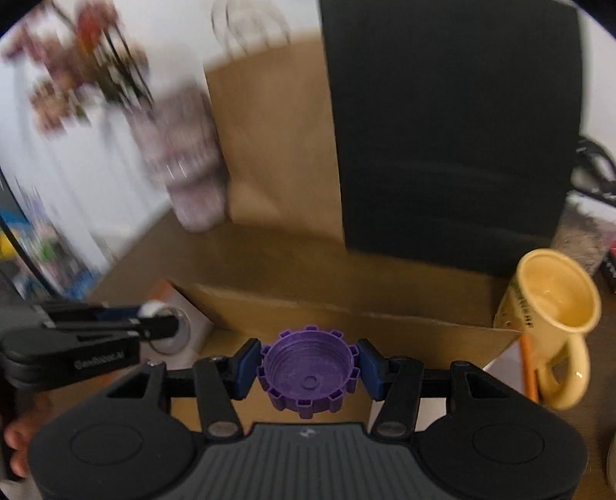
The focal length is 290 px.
From the purple cap @ [308, 375], how far is the yellow mug @ [554, 304]? Report lengths in centimetres. Return JSON. Answer: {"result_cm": 21.8}
Tell me how far it is between pixel [255, 219] and pixel [419, 479]. Report lengths in centimetres. Return JSON. Answer: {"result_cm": 42.9}
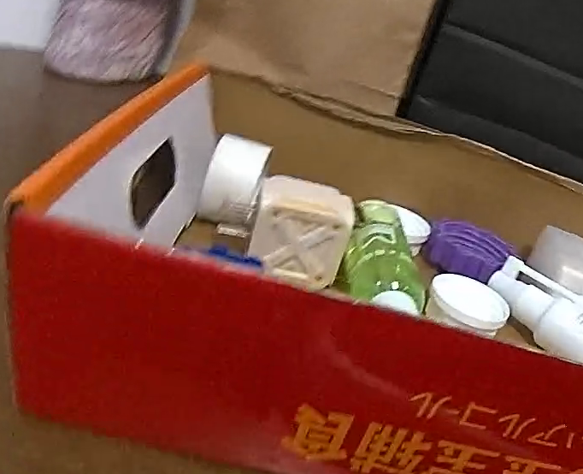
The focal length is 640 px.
From pixel [559, 9], how far is the red cardboard box @ [309, 405]? Report lengths in centimetres. Return JSON. Answer: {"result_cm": 41.8}
Tell me how far it is between pixel [574, 45] and pixel [523, 23]. Report lengths in centimetres. Return JSON. Answer: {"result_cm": 4.4}
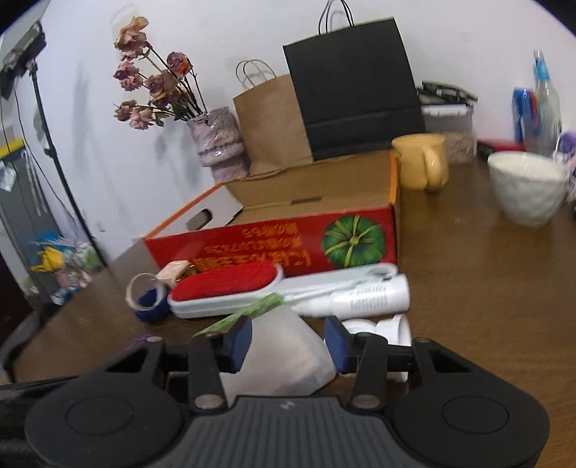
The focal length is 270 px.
From the open red box @ [281, 248], how far is the brown paper bag @ [274, 119]? Report lengths in centimetres. Return JSON. Answer: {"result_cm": 46.9}
Tell me how far it is between the white bottle @ [367, 299] and the yellow mug @ [421, 162]. Report lengths in centimetres. Return JSON. Answer: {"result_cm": 28.4}
